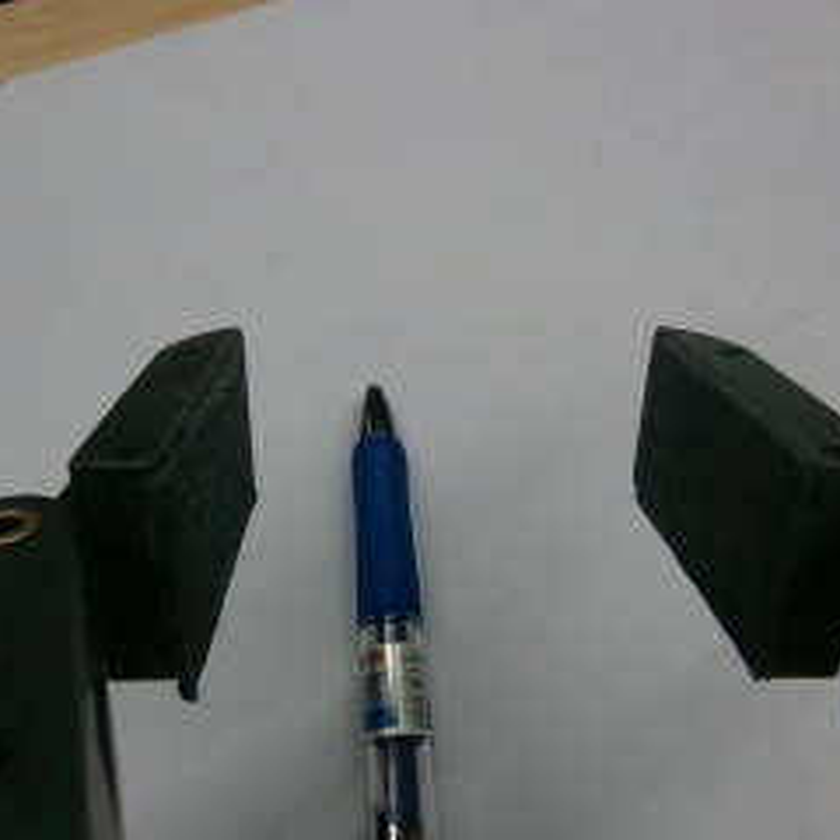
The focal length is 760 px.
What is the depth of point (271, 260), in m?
0.202
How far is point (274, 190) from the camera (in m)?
0.219
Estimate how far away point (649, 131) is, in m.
0.234
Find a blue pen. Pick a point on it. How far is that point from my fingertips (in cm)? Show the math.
Where the fingertips would meet: at (460, 433), depth ≈ 11.2 cm
Blue pen: at (390, 603), depth ≈ 13.7 cm
Forward = object depth - fingertip depth = 13.7 - 11.2 = 2.5 cm
Right of the fingertips ≈ -1.0 cm
Down from the fingertips ≈ 3.1 cm
Straight-line distance = sqrt(forward^2 + right^2 + down^2) = sqrt(2.5^2 + (-1.0)^2 + 3.1^2) = 4.1 cm
